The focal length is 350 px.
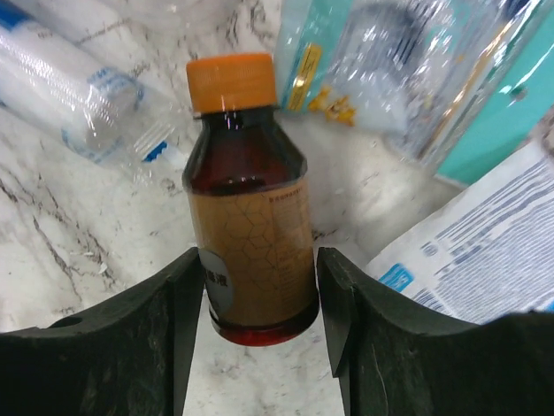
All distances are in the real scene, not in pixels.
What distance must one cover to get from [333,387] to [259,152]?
14.2 cm

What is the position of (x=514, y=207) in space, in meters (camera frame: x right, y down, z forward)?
(0.089, 0.000, 0.129)

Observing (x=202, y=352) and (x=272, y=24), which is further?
(x=202, y=352)

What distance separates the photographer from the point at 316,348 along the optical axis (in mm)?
177

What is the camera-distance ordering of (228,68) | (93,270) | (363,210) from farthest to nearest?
1. (93,270)
2. (363,210)
3. (228,68)

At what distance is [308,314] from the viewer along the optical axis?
126 mm

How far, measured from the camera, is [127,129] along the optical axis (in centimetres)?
13.0

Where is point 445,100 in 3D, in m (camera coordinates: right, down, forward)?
(0.058, -0.037, 0.119)

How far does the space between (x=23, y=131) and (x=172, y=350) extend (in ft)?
0.40

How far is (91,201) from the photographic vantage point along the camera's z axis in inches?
6.26

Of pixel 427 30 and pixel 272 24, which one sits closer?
pixel 427 30

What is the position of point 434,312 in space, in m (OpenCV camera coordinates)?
(0.035, 0.023, 0.077)

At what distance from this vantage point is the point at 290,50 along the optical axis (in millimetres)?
114

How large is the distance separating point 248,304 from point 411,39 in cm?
10.0

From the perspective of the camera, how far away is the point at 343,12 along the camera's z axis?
0.11 meters

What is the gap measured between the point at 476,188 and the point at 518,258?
0.04 metres

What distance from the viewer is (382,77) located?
115mm

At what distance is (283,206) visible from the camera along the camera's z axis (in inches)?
4.28

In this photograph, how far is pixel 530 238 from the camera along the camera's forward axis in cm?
13.3

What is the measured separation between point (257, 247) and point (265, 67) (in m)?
0.06

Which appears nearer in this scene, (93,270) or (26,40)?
(26,40)

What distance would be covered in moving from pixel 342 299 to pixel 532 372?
2.66 inches

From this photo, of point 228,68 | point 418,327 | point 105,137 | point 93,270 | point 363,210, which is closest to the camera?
point 418,327
